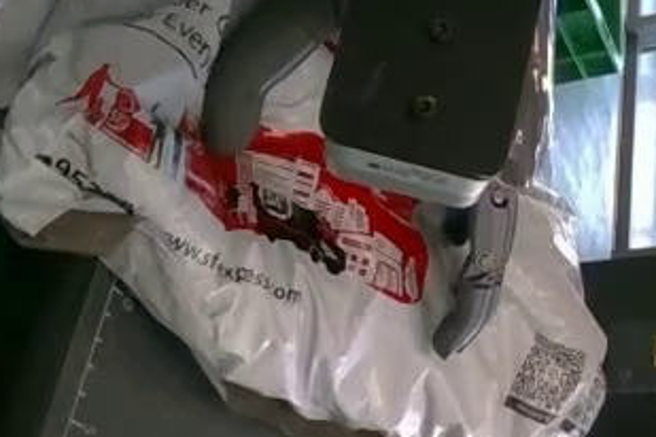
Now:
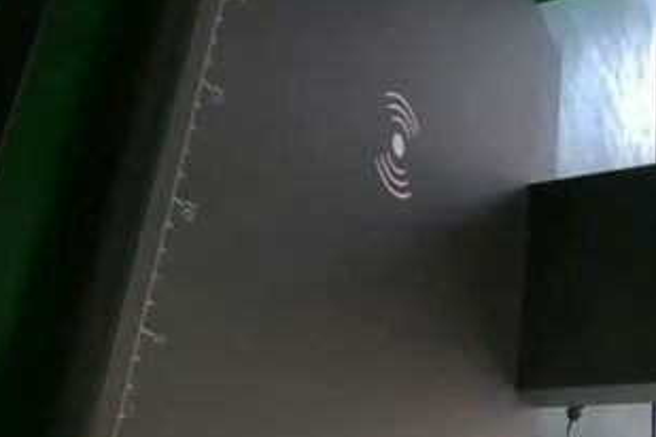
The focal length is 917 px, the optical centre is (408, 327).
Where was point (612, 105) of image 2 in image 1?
[569, 193]
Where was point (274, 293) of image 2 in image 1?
[212, 384]
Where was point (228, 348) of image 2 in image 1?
out of view
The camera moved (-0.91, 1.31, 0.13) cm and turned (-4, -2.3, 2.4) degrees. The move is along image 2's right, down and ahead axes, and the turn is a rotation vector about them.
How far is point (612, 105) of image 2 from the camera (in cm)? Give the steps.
In image 1: (569, 193)
Lens distortion: small
Corrected for the turn = (569, 193) rotated by (4, 2.3, -2.4) degrees = (602, 118)
Parallax in y = 118 - 105 = 13 px
Pixels from centre = 118 - 327 = -209 px
Depth = (focal length * move down - pixels from centre * move ahead) / parallax = (917 * 1.31 - (-209) * 0.13) / 13 = (1201.27 - (-27.17)) / 13 = 1228.44 / 13 = 94.5 cm
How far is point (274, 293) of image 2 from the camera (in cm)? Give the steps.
In image 1: (212, 384)
Lens distortion: small
Corrected for the turn = (212, 384) rotated by (4, 2.3, -2.4) degrees = (252, 327)
Parallax in y = 327 - 293 = 34 px
Pixels from centre = 327 - 327 = 0 px
Depth = (focal length * move down - pixels from centre * move ahead) / parallax = (917 * 1.31 - 0 * 0.13) / 34 = (1201.27 - 0) / 34 = 1201.27 / 34 = 35.3 cm
